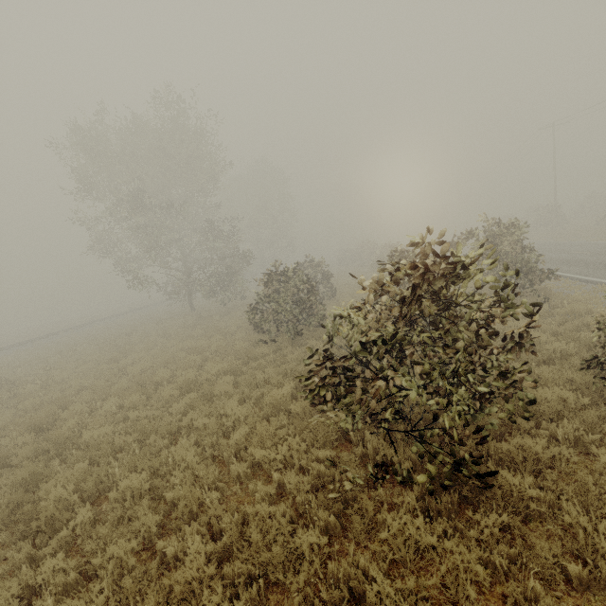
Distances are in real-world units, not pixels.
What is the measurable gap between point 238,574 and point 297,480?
150 cm

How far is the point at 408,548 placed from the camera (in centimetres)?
383

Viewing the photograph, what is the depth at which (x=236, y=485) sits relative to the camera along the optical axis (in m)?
5.76

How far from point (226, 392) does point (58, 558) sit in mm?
4894

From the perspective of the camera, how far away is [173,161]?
23297 mm

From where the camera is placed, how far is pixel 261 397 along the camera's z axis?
29.5 ft

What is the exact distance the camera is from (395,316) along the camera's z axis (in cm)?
542

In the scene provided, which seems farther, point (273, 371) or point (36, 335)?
point (36, 335)

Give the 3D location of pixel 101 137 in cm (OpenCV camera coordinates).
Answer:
(-1575, -1293, 2372)

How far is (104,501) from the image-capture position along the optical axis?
6078mm

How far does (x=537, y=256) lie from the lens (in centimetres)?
1127

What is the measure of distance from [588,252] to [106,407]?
1017 inches

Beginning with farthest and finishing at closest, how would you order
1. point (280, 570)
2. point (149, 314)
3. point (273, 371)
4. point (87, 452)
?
point (149, 314), point (273, 371), point (87, 452), point (280, 570)

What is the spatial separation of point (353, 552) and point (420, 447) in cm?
165

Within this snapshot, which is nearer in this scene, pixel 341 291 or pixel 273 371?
pixel 273 371

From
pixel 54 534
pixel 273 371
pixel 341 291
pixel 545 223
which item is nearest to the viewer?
pixel 54 534

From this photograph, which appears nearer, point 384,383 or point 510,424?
point 384,383

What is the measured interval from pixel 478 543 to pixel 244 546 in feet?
9.81

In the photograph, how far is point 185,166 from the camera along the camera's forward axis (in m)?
23.6

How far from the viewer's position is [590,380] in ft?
19.3

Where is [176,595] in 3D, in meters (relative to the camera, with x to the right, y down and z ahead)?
(-1.45, 3.36, 3.48)

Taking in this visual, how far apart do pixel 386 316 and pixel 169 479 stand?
508 cm
